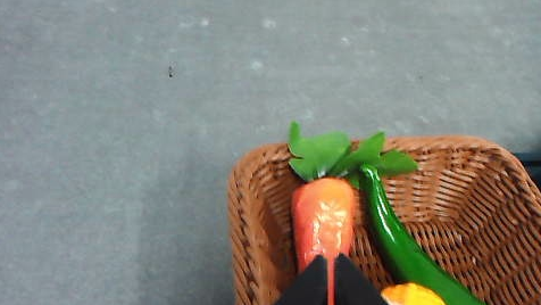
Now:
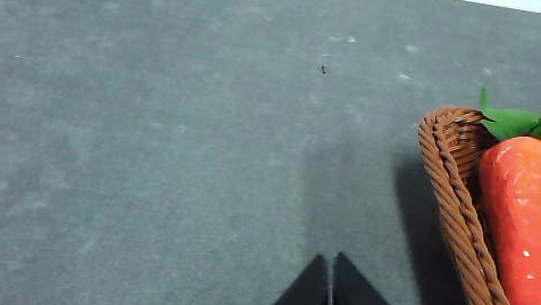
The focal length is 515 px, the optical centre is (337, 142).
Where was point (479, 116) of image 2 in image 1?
[289, 154]
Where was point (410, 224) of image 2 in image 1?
hidden
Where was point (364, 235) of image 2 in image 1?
[197, 276]
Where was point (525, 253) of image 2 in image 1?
hidden
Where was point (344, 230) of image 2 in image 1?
[178, 275]
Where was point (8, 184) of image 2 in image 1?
out of view
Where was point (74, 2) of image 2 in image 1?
out of view
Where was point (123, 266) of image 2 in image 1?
out of view
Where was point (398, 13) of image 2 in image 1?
out of view
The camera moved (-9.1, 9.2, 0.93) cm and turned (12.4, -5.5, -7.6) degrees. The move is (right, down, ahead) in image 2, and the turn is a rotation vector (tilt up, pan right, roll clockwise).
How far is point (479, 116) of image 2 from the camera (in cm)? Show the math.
Match in image 1: (289, 154)
Lens distortion: small
Without the rotation = (289, 154) rotated by (-12.4, 5.5, 7.6) degrees = (329, 264)
Disparity in x = 329 - 479 = -150 px
Pixels from centre = 329 - 337 = -8 px
Depth = (focal length * move right - pixels from centre * move ahead) / disparity = (515 * (-9.1) - (-8) * 0.93) / (-150) = (-4686.5 - (-7.44)) / (-150) = -4679.06 / (-150) = 31.2 cm
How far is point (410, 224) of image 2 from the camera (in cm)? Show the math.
Match in image 1: hidden, so can't triangulate
Estimated depth ~ 32.5 cm
